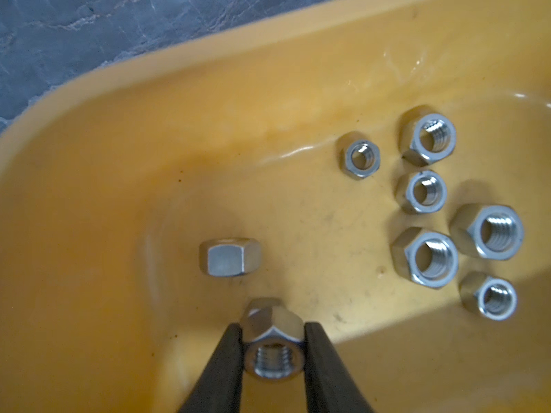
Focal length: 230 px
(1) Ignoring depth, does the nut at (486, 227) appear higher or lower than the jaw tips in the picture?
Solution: Higher.
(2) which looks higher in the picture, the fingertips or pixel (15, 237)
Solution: Pixel (15, 237).
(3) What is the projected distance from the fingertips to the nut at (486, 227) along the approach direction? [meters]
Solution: 0.03 meters.
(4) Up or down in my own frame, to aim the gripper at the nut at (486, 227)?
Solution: Up.
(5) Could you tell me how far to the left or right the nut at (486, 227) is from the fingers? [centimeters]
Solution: 10 centimeters to the right.
